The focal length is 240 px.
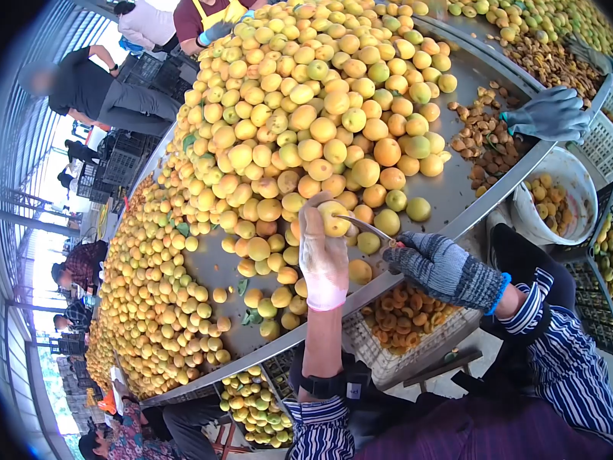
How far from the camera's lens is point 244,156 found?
1.492ft

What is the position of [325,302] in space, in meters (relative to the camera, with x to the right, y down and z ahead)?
(0.023, 0.090, 0.280)

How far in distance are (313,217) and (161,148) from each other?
1.079 meters

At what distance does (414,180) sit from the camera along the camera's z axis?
1.364ft

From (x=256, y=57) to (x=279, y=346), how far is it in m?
0.627

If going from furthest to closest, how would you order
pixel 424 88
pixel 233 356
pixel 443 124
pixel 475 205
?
pixel 233 356 > pixel 443 124 > pixel 424 88 > pixel 475 205

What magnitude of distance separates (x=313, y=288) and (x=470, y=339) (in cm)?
68.2

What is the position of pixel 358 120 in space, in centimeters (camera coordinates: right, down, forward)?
(8.7, -19.3, 37.4)

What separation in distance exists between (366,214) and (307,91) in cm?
26.2

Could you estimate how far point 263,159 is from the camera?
465mm

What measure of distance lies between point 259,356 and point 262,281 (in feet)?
0.612

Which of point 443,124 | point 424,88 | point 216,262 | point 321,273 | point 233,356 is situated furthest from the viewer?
point 216,262

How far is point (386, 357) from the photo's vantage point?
2.163 feet

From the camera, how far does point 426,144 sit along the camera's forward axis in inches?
13.51

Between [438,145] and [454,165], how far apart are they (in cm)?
5.1

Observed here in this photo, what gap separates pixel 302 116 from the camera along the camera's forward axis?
401mm

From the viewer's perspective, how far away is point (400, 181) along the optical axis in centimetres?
38.2

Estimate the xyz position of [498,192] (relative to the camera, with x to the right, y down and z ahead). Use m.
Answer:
(0.303, -0.063, 0.278)

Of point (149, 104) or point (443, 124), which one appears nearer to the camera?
point (443, 124)

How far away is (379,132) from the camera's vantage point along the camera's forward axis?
38.8 cm

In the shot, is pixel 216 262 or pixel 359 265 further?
pixel 216 262

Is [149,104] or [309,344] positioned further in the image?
[149,104]

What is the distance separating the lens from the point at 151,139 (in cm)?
167.9
